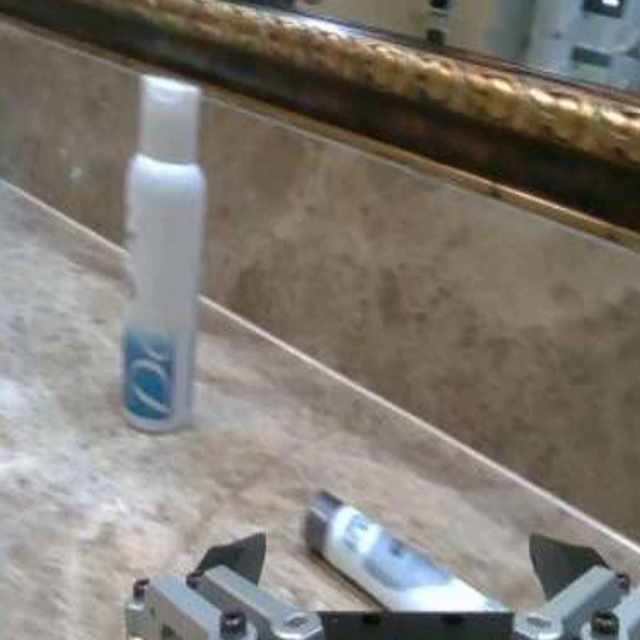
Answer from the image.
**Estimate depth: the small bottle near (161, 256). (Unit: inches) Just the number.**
11.1

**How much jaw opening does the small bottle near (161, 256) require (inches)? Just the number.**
1.4

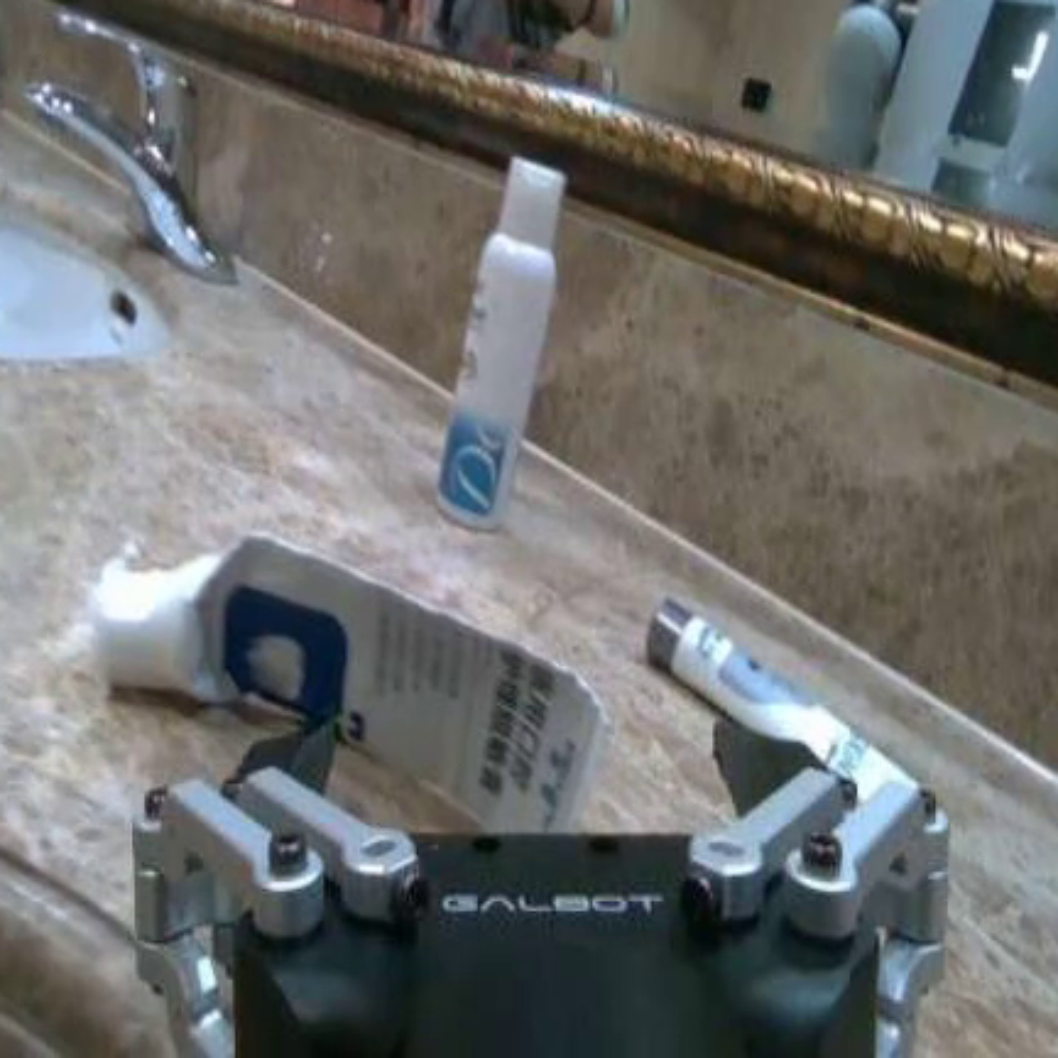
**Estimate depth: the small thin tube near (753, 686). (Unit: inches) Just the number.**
12.9

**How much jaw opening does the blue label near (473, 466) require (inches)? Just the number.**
1.2

